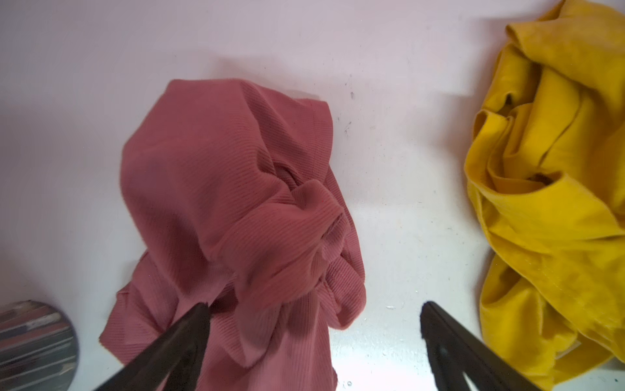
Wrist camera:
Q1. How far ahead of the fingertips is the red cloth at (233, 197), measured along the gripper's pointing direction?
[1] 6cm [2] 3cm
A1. 2

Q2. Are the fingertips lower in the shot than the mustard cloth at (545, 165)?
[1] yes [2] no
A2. 1

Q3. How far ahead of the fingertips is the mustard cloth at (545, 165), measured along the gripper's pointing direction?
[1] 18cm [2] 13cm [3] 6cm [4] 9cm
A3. 4

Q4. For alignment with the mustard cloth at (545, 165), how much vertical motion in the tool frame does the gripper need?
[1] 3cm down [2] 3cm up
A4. 2

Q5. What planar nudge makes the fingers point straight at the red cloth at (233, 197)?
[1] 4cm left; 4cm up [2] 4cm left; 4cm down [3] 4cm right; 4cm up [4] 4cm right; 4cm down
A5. 1

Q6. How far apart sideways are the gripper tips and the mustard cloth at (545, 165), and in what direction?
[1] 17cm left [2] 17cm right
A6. 2

